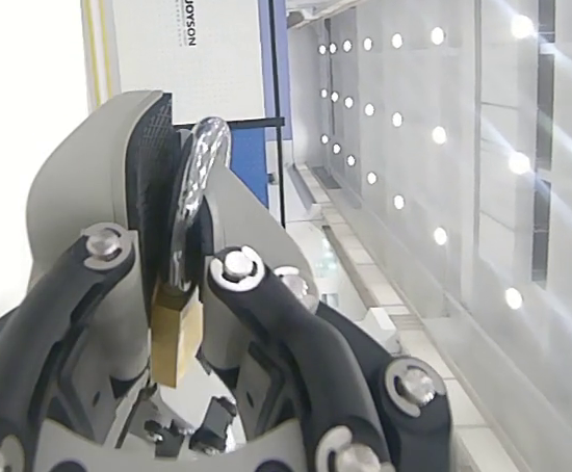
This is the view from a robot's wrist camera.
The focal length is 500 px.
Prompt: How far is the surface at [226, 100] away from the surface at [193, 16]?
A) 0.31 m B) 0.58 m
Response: B

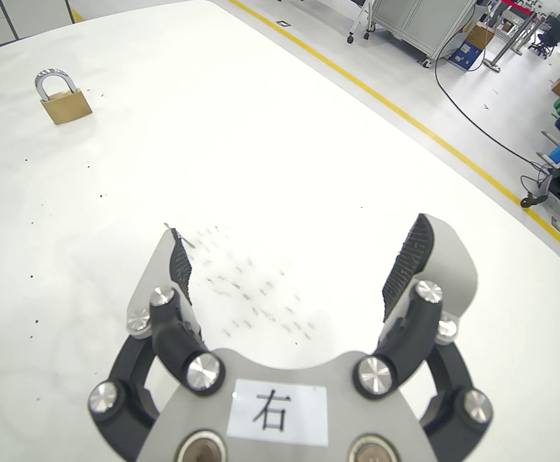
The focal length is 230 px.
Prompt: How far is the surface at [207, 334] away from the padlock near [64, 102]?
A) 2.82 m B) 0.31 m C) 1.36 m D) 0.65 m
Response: B

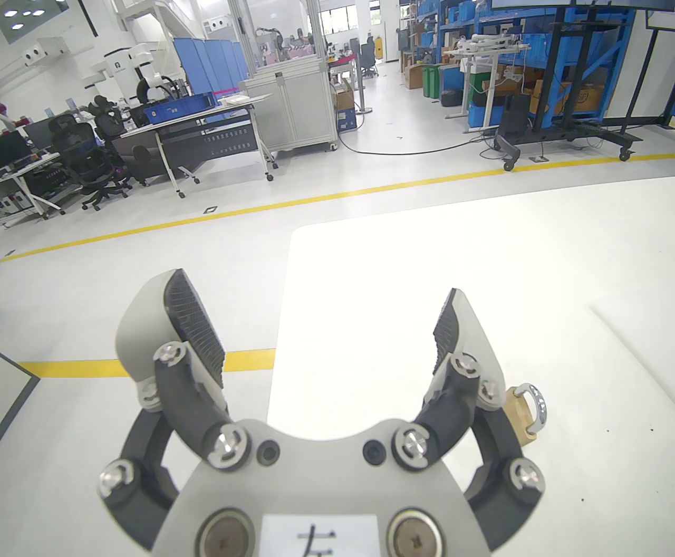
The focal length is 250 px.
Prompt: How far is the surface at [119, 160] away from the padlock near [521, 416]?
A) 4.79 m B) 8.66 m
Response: A

